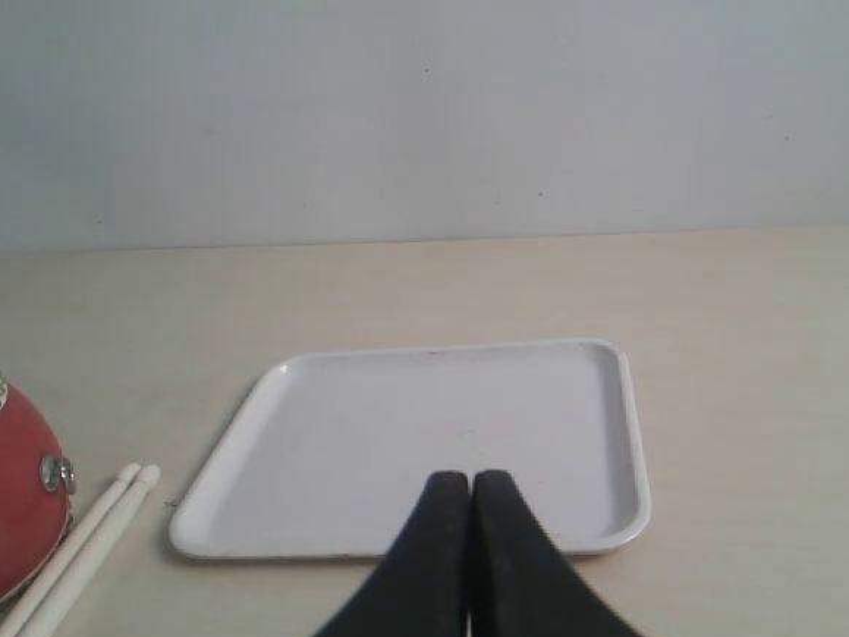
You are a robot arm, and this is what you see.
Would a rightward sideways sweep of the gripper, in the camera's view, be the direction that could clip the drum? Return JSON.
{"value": "no"}

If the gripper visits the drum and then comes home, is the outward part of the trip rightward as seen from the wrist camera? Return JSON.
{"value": "no"}

